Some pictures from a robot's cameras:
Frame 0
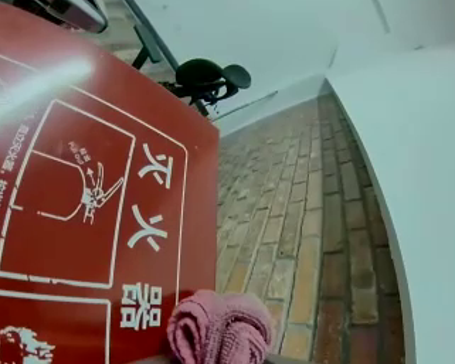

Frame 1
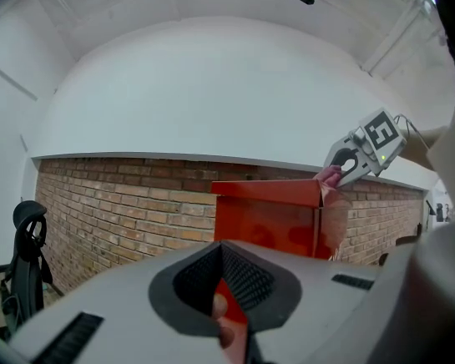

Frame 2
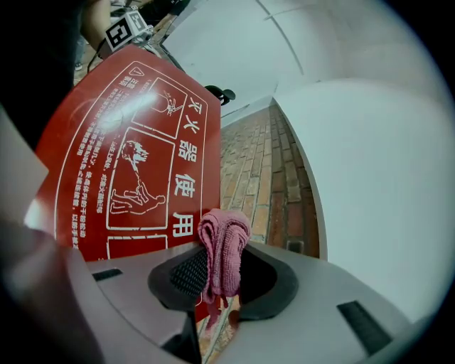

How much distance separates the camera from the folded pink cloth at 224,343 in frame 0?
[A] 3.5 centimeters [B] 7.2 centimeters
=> B
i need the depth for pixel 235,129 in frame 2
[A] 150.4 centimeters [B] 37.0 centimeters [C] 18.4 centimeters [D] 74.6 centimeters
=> A
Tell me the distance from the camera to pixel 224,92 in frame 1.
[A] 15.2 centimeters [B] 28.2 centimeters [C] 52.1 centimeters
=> C
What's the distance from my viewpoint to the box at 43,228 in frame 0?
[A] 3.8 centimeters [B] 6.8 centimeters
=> B
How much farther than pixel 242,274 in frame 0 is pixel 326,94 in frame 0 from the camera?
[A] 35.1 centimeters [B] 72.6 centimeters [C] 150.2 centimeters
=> C
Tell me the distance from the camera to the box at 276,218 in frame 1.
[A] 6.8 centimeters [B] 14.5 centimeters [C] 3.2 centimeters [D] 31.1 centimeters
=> B
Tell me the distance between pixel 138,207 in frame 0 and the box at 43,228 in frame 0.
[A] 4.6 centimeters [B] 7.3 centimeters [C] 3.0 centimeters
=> A
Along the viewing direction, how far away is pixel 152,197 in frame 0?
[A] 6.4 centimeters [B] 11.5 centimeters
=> B
